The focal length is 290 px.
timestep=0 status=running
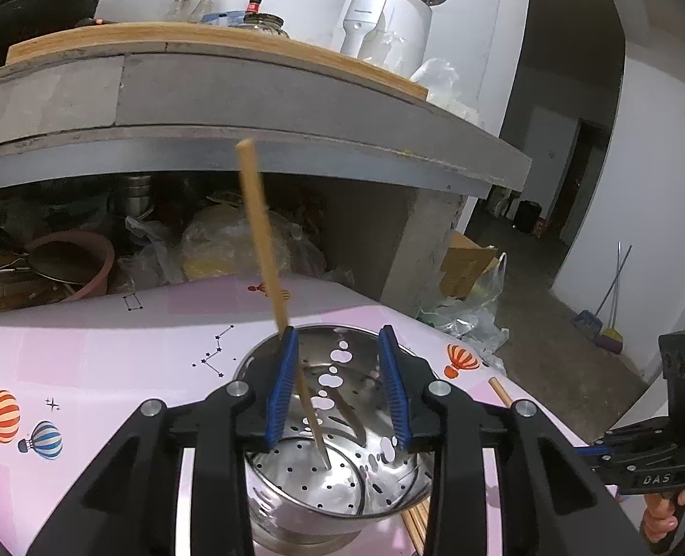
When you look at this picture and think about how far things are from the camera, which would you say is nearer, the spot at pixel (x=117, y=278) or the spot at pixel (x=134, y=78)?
Going with the spot at pixel (x=134, y=78).
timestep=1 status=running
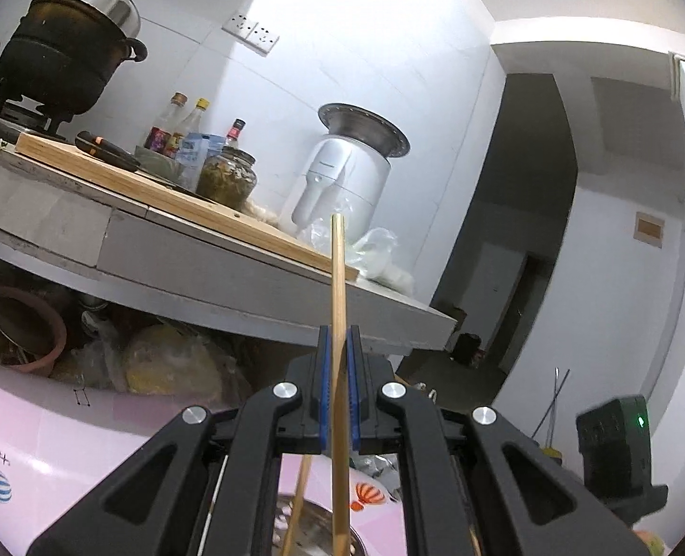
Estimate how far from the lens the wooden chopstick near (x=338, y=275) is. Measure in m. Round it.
Around 0.15 m.
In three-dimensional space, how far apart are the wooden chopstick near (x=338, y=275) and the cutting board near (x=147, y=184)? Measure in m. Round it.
I get 0.20 m.
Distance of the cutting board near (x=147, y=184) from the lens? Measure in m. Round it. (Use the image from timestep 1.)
Maybe 0.21 m.
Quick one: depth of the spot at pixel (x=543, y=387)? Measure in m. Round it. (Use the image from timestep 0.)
About 1.08 m.
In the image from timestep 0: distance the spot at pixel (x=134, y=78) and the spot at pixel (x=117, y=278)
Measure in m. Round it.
Around 0.38 m.
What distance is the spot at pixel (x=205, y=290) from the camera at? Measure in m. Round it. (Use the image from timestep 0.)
The depth is 0.36 m.
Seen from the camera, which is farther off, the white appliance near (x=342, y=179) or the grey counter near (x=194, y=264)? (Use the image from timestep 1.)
My answer is the white appliance.
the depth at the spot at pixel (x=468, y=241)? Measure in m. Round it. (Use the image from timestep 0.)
Roughly 1.16 m from the viewpoint.
